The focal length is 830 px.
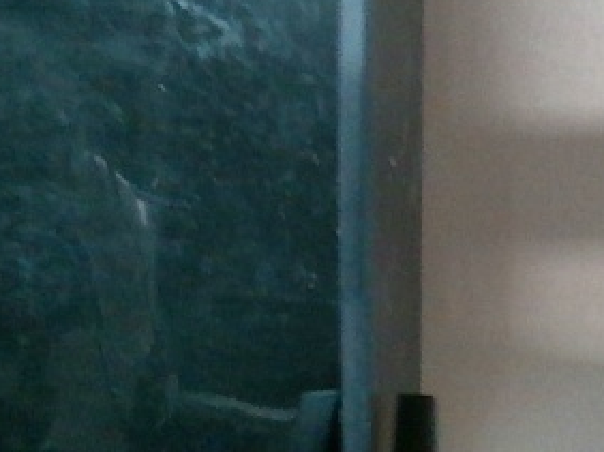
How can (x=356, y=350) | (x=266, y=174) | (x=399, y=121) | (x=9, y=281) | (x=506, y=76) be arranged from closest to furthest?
(x=356, y=350), (x=399, y=121), (x=506, y=76), (x=266, y=174), (x=9, y=281)

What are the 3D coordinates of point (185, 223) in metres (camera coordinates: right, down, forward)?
(-0.031, -0.001, 0.232)

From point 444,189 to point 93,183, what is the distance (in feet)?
0.315

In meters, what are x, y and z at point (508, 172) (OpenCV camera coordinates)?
(0.053, -0.014, 0.206)

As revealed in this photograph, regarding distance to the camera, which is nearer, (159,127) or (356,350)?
(356,350)

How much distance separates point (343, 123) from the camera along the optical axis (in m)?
0.117

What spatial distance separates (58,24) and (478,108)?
0.371ft

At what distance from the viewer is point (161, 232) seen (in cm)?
23.5

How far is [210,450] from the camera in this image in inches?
9.68

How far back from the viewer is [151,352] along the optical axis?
0.245m

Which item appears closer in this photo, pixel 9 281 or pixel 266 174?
pixel 266 174

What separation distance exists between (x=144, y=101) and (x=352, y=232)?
0.122 m

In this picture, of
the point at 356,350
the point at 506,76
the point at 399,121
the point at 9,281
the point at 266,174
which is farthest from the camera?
the point at 9,281

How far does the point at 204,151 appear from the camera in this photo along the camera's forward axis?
0.225m

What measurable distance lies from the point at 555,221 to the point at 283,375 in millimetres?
85

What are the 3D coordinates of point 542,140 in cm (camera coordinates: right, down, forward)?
(6.1, -2.1, 20.2)

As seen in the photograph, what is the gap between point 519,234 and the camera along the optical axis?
0.689 ft

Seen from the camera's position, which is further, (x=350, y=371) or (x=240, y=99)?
(x=240, y=99)

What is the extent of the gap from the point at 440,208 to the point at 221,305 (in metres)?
0.066

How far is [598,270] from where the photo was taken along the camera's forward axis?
0.206 meters

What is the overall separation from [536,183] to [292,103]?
66 mm

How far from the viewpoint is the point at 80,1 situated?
8.78 inches

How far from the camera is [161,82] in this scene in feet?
0.732
